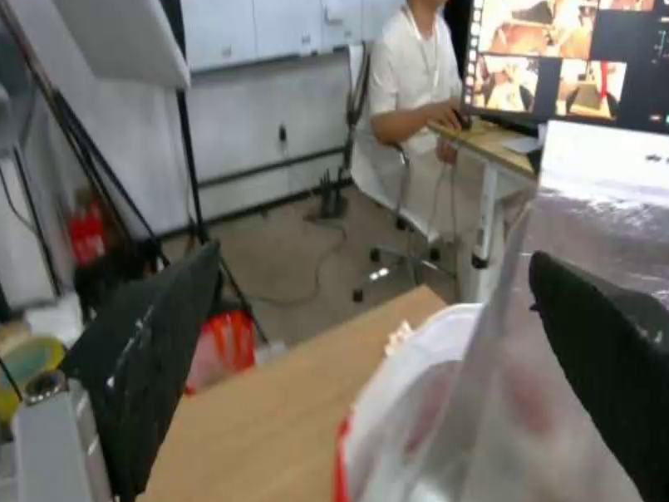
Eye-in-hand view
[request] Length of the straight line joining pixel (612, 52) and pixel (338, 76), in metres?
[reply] 2.21
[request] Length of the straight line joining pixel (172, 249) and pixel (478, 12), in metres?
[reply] 2.19
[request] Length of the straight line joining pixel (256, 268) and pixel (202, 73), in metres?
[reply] 0.95
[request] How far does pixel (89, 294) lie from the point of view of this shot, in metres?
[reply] 1.84
